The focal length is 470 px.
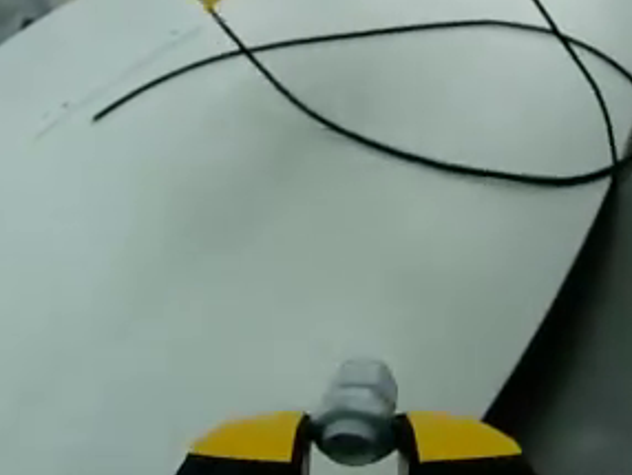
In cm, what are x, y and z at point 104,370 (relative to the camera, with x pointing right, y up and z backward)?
(-14.6, -9.3, -29.2)

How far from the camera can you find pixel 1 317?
1.104 ft

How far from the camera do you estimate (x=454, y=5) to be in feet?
1.800

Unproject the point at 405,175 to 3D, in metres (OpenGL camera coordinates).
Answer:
(0.070, 0.048, -0.360)

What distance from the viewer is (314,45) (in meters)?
0.524

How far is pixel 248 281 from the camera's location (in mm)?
322

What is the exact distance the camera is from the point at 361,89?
0.448 metres

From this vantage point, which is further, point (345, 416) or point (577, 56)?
point (577, 56)

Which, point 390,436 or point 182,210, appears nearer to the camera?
point 390,436

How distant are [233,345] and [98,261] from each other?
0.151m

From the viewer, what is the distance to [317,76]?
47.7 centimetres

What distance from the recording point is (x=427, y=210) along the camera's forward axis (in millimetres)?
333

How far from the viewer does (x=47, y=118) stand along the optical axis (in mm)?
542

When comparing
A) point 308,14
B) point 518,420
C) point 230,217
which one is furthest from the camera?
point 308,14

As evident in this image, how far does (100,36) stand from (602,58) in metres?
0.770

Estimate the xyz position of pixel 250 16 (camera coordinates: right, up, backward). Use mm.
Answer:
(-98, 315, -616)

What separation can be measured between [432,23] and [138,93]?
14.73 inches

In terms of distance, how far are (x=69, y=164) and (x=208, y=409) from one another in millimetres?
334

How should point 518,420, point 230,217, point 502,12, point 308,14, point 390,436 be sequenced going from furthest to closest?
point 308,14, point 502,12, point 230,217, point 518,420, point 390,436

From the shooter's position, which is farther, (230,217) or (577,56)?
(577,56)

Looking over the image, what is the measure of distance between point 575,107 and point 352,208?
24.2 centimetres

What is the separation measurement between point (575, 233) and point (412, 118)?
18.1cm

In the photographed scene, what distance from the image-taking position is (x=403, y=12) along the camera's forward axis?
554 mm
